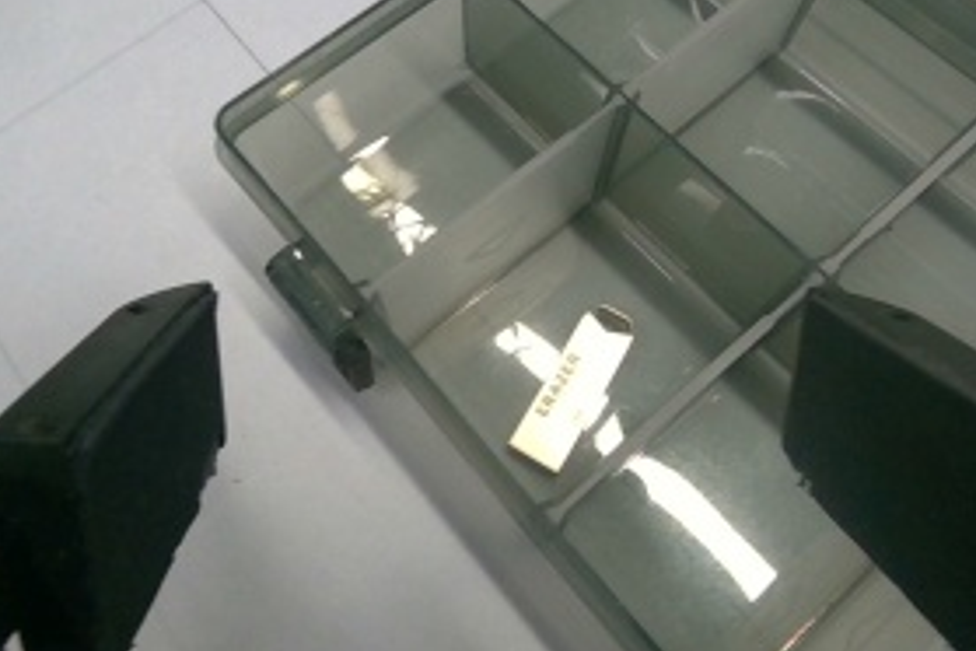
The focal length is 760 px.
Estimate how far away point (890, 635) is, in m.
0.145
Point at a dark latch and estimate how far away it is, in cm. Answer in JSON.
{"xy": [330, 309], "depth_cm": 13.9}
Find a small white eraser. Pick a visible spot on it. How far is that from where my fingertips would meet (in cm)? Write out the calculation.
Where the fingertips would meet: at (496, 337), depth ≈ 11.2 cm
Small white eraser: at (571, 390), depth ≈ 16.2 cm
Forward = object depth - fingertip depth = 16.2 - 11.2 = 5.0 cm
Right of the fingertips ≈ 2.0 cm
Down from the fingertips ≈ 1.4 cm
Total distance = sqrt(forward^2 + right^2 + down^2) = sqrt(5.0^2 + 2.0^2 + 1.4^2) = 5.6 cm
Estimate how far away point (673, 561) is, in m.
0.152
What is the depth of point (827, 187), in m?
0.179
